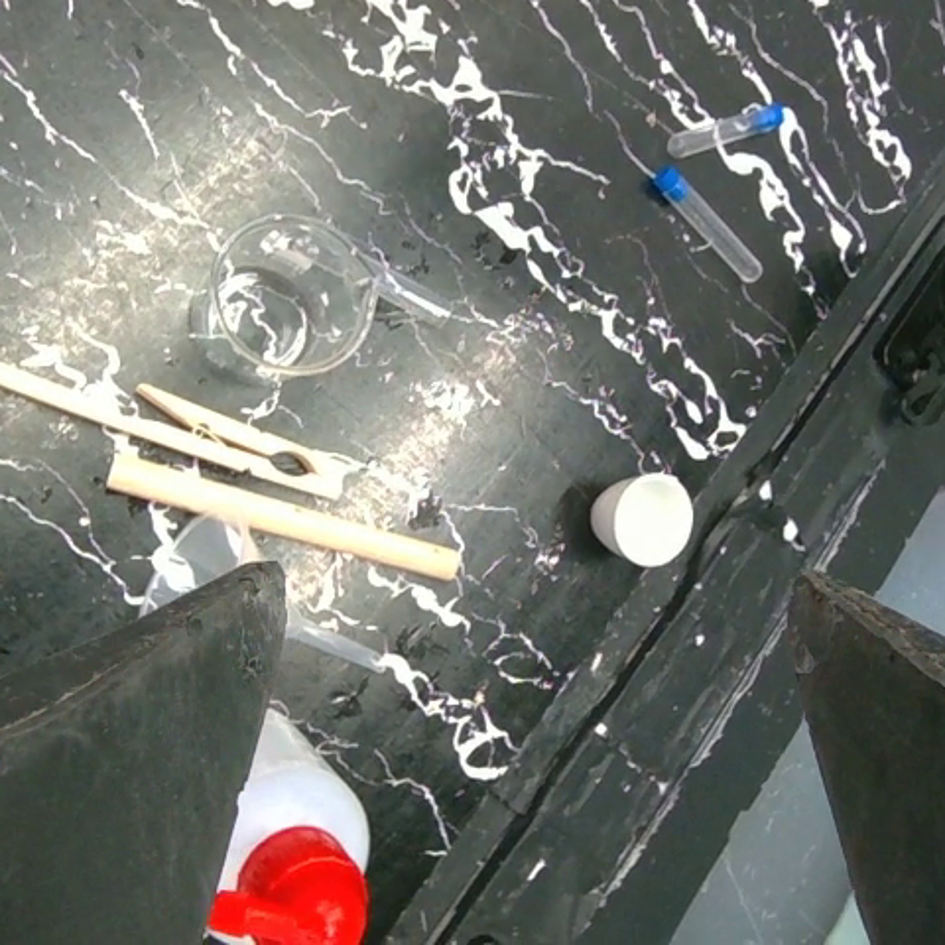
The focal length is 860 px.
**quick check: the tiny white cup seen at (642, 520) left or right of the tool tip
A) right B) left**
A) right

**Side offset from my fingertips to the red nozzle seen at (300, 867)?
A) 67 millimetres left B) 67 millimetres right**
A) 67 millimetres left

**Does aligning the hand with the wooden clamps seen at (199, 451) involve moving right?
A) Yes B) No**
B) No

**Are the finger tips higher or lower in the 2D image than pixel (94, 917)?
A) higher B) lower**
A) higher

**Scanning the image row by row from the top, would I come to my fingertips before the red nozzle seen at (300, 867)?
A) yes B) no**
A) yes

